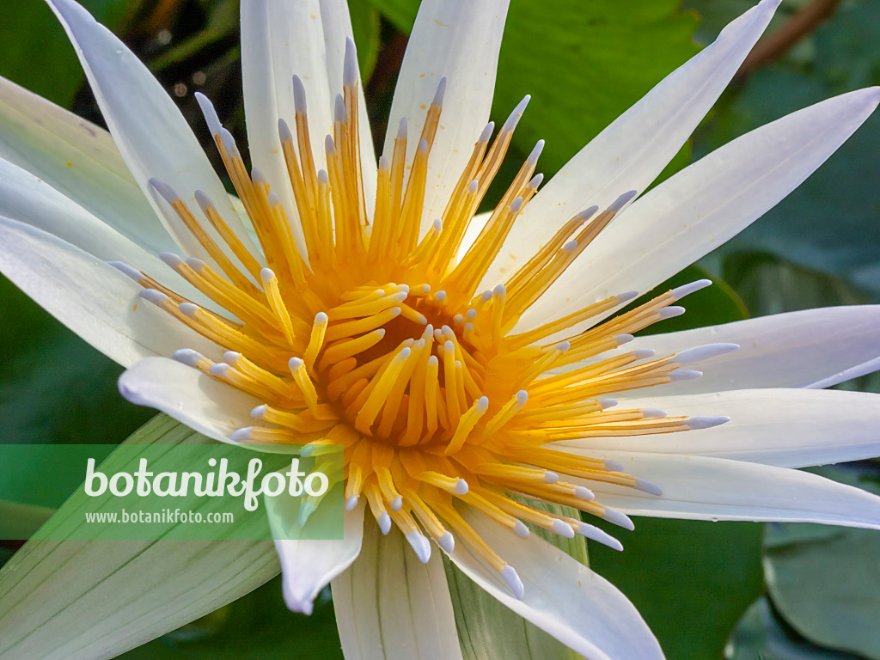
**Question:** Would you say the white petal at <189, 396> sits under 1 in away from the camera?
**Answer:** Nope

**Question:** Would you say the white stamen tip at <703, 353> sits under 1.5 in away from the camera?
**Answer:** Nope

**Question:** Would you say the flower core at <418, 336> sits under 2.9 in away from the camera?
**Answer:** Nope

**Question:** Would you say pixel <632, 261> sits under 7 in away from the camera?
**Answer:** Yep

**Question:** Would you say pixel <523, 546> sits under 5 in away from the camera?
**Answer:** Yep

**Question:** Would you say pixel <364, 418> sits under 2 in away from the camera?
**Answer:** Nope

